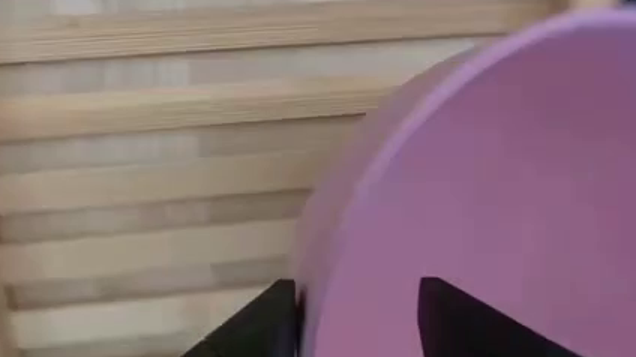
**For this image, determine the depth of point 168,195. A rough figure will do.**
7 inches.

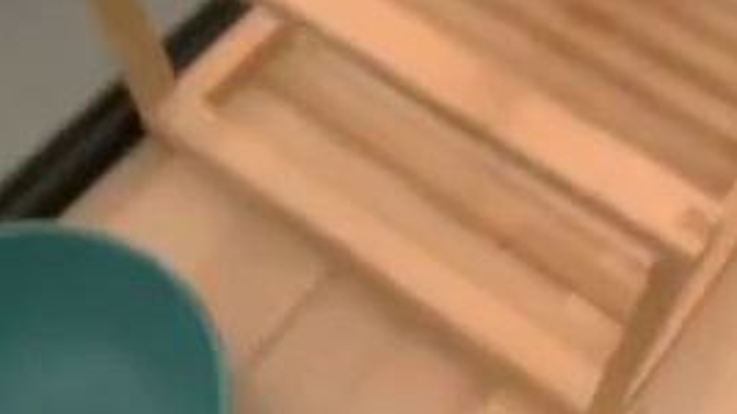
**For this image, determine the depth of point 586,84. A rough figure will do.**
17 inches.

